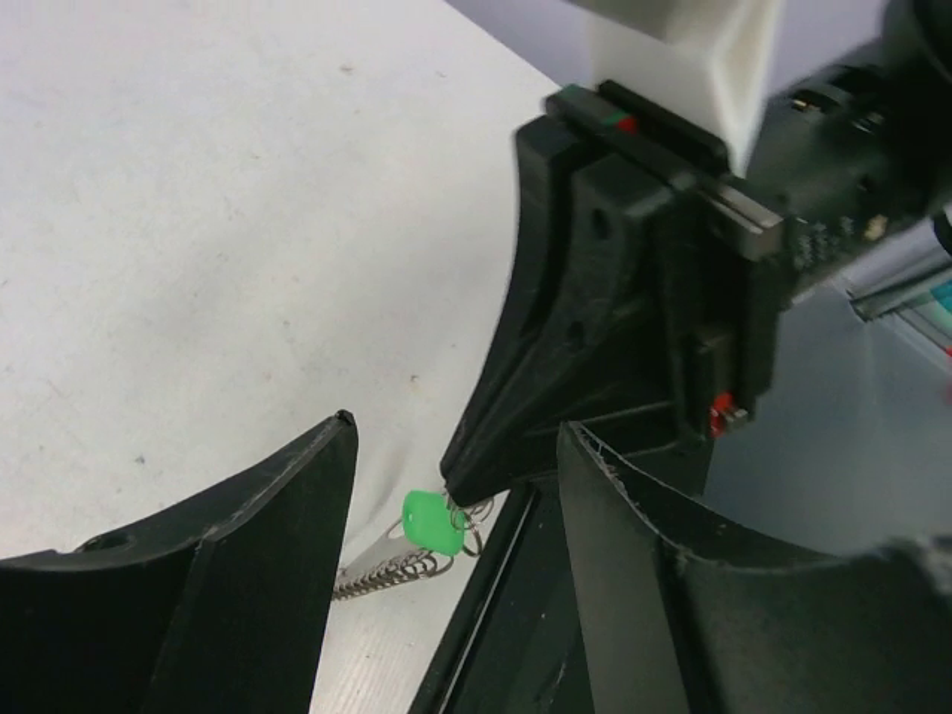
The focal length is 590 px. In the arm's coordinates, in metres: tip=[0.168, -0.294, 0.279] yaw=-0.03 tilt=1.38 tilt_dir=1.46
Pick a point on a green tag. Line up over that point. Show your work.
Green tag: at (432, 528)
Where the gripper would land: (304, 569)
Offset right in the image ≈ 0.019 m
Offset up in the image ≈ -0.009 m (measured parallel to the ground, though from here the point appears above the landing spot)
Image right, in the arm's axes = (cos(yaw), sin(yaw)) = (cos(-0.03), sin(-0.03)) = (1.000, -0.030)
Image up, in the arm's axes = (-sin(yaw), cos(yaw)) = (0.030, 1.000)
Move = offset right × image right + offset up × image up = 0.019 × (1.000, -0.030) + (-0.009) × (0.030, 1.000) = (0.019, -0.010) m
Target = tip + move = (0.168, -0.294) + (0.019, -0.010) = (0.187, -0.304) m
Length of the move = √(0.019² + (-0.010)²) = 0.021 m
Lined up before moving (within 0.02 m)? 0.021 ≥ 0.02, so no
